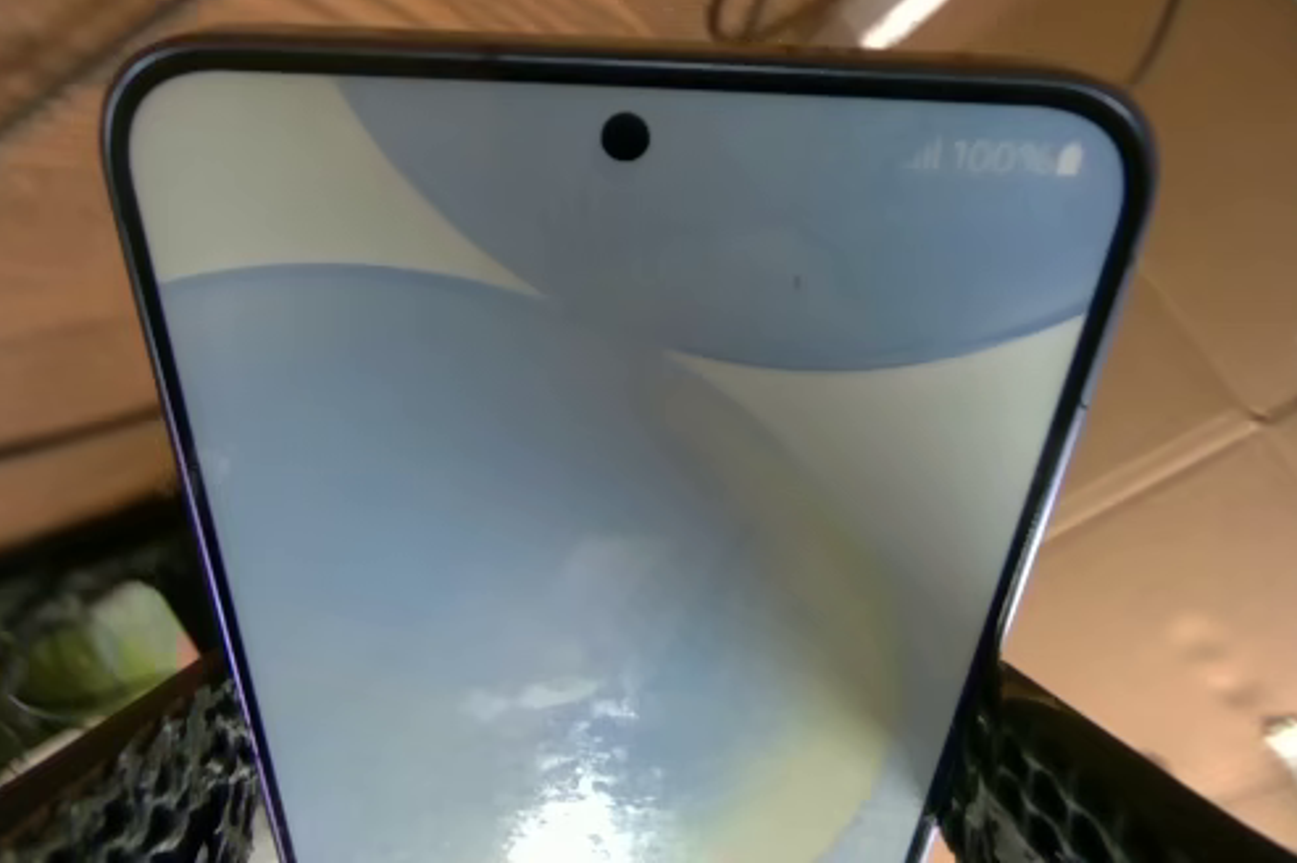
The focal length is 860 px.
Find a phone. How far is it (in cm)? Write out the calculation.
Location: (627, 319)
Edge pixels: (178, 445), (1062, 463)
Size in pixels = sqrt((1062 - 178)^2 + (463 - 445)^2) = 884 px
True size ≈ 7.4 cm
Distance from the camera = focal length * true size / size in pixels = 860 * 7.4 / 884 = 7.2 cm
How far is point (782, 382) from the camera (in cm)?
6.9
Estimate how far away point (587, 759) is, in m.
0.090
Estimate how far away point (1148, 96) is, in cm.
78.8
